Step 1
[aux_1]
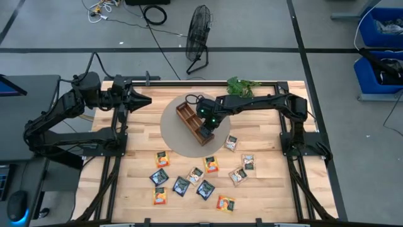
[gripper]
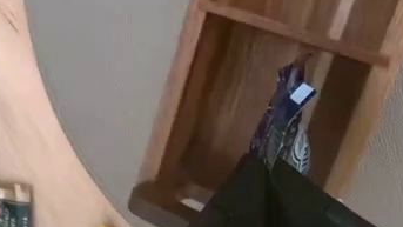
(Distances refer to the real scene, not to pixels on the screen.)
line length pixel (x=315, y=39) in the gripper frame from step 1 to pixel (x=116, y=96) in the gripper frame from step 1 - 12.5cm
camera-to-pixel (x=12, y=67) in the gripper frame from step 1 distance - 24.2cm
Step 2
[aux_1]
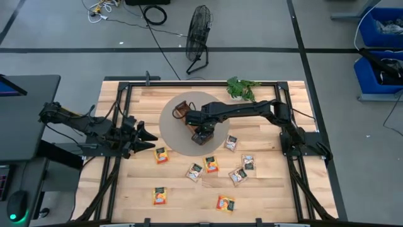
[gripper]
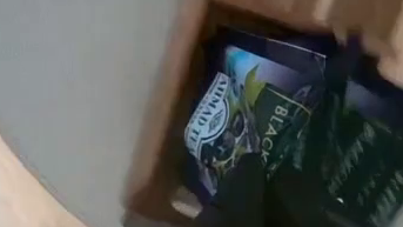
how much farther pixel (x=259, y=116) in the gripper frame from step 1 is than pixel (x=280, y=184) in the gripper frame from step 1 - 9.6cm
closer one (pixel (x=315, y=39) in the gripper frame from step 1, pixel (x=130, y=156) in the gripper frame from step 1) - pixel (x=315, y=39) in the gripper frame from step 1
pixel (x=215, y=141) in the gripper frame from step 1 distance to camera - 18.7cm
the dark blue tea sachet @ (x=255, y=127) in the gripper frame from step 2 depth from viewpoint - 11.3cm
